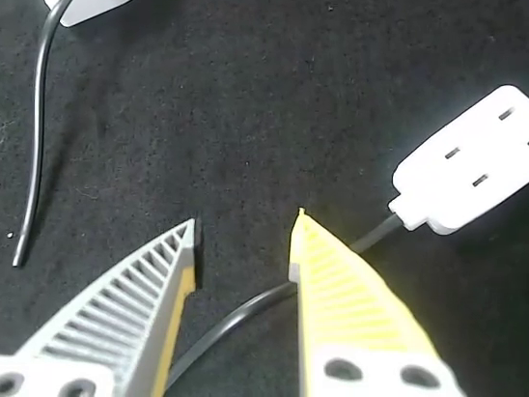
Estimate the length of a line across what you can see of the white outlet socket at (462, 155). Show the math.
Physical span ≈ 2.7 cm
Edges: (442, 127), (498, 204)
Apparent span = √((498 − 442)² + (204 − 127)²) = 95 px
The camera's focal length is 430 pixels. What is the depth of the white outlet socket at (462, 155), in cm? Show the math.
Distance = focal length × physical span / apparent span = 430 × 2.7 / 95 = 12.2 cm
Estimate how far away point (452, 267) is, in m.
0.14
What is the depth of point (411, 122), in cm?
15.2
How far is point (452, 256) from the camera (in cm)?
13.6
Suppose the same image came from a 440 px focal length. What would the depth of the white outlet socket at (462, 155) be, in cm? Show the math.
Distance = focal length × physical span / apparent span = 440 × 2.7 / 95 = 12.5 cm
